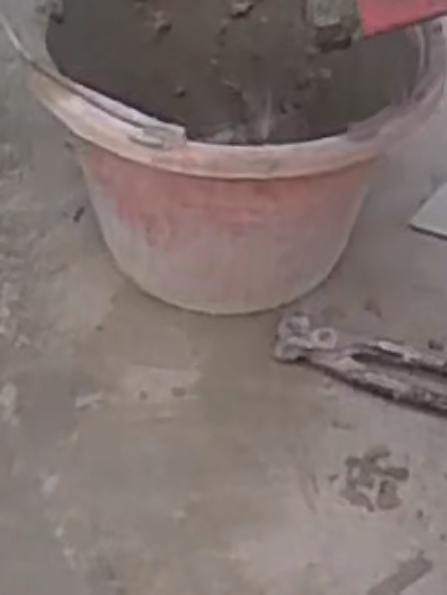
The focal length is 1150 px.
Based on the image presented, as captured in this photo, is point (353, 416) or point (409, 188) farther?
point (409, 188)

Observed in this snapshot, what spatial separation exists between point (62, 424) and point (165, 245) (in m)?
0.12

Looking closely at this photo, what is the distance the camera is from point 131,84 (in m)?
0.77

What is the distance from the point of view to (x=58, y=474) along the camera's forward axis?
618 millimetres

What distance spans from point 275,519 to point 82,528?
0.330 ft

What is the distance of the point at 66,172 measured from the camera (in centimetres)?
80.0

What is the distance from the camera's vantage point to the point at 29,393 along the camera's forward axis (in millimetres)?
660

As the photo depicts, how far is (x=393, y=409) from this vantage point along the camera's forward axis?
0.66m

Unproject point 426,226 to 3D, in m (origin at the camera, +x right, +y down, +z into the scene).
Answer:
(0.137, -0.048, 0.776)

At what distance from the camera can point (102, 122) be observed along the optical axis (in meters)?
0.58

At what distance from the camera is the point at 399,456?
64.2cm

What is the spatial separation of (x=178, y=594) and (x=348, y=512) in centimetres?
10.2

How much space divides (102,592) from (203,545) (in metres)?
0.06

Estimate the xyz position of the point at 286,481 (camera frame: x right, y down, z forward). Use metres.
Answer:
(0.034, 0.099, 0.627)

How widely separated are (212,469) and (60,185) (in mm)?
262

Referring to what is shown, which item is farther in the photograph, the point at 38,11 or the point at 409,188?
the point at 409,188

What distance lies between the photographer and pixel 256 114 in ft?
2.62

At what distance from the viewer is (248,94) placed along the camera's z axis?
2.593ft

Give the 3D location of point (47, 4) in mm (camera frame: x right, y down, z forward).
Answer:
(-103, -171, 666)

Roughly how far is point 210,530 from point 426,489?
0.393 ft

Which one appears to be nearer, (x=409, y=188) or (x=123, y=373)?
(x=123, y=373)
